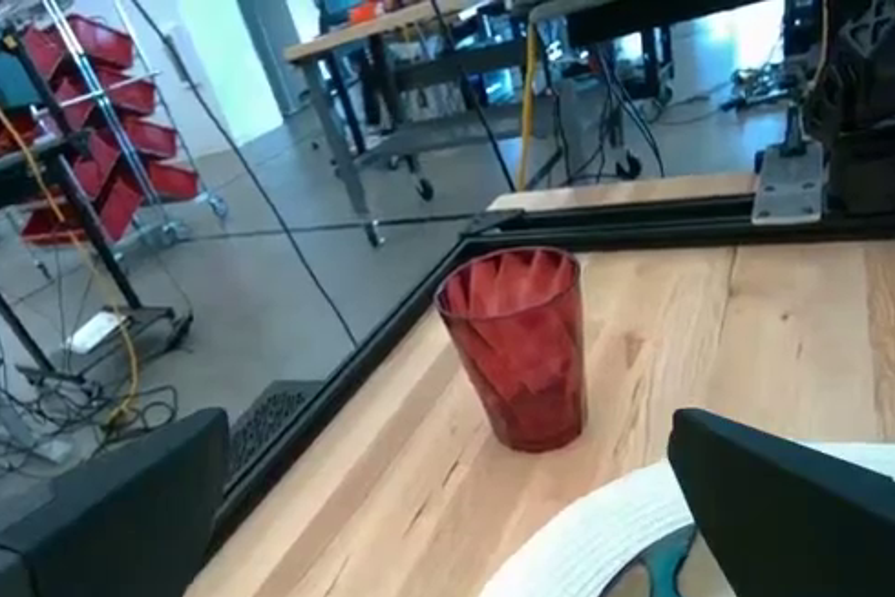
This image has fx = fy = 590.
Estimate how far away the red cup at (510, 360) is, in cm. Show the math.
True size ~ 13.5 cm
Edge pixels: (507, 251), (514, 448)
Size in the image = sqrt((514 - 507)**2 + (448 - 251)**2) = 197 px
Depth = focal length * true size / size in the image = 590 * 13.5 / 197 = 40.4 cm
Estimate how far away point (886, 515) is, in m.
0.066
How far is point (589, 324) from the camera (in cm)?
50.6
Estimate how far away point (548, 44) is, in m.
0.938
